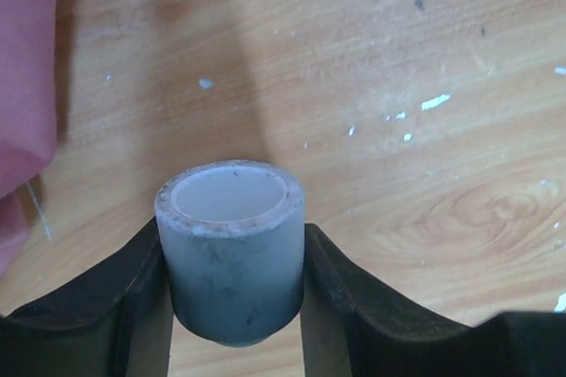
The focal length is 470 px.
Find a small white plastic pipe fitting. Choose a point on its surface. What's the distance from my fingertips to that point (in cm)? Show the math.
Where the fingertips would meet: at (240, 230), depth: about 14.9 cm
Small white plastic pipe fitting: at (230, 254), depth: about 9.7 cm
Ahead = object depth - fingertip depth = 9.7 - 14.9 = -5.2 cm
Right of the fingertips: about -0.2 cm
Down from the fingertips: about -0.1 cm
Total distance = sqrt(ahead^2 + right^2 + down^2) = sqrt((-5.2)^2 + (-0.2)^2 + (-0.1)^2) = 5.2 cm
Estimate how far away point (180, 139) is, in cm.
14.5
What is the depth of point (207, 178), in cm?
11.5
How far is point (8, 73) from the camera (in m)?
0.114
